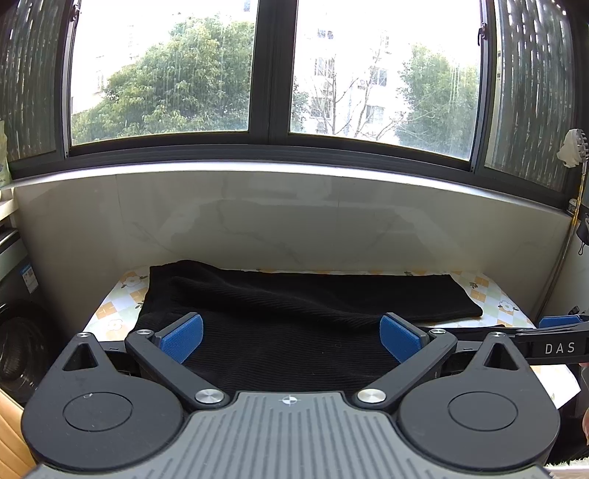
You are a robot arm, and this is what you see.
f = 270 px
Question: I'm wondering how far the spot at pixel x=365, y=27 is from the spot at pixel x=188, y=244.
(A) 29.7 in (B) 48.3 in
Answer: A

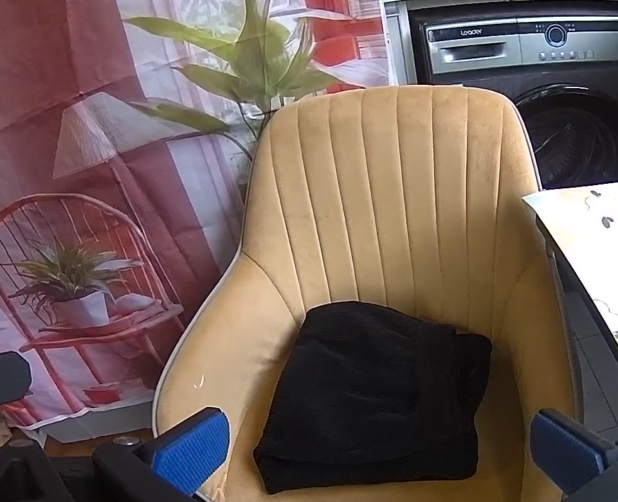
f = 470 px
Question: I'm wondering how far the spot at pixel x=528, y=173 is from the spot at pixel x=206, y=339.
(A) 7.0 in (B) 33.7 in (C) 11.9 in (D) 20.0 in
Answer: D

